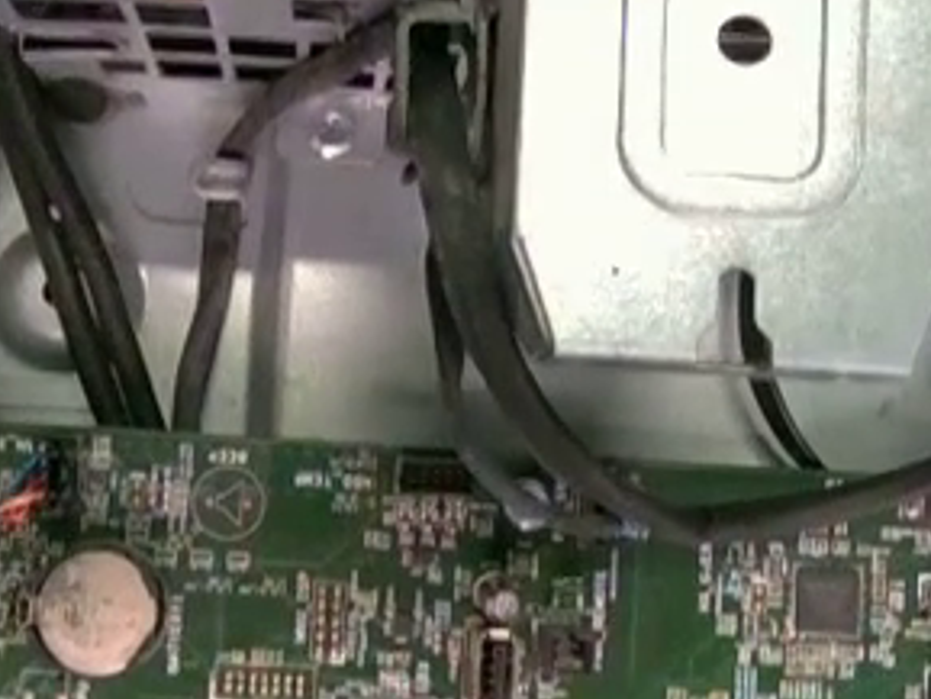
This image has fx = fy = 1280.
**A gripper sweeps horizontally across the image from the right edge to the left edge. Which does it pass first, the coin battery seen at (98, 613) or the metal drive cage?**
the metal drive cage

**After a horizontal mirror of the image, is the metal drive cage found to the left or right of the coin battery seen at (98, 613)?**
left

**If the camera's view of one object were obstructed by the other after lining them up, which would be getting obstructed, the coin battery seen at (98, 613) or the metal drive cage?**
the coin battery

